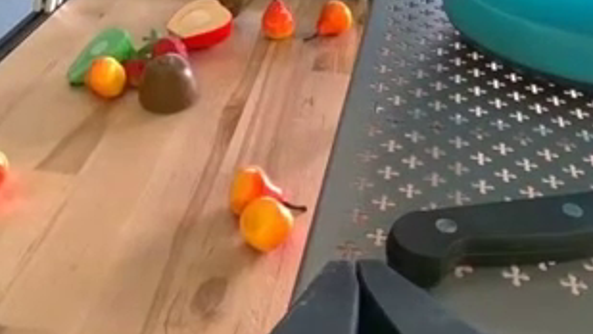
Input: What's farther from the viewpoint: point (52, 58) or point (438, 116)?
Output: Point (52, 58)
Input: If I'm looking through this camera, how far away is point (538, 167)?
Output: 0.21 m
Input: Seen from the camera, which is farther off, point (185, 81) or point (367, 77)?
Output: Point (185, 81)
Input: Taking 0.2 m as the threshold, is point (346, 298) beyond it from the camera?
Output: No
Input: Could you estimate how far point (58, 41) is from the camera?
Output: 0.58 m
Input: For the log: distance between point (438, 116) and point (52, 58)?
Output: 0.43 m
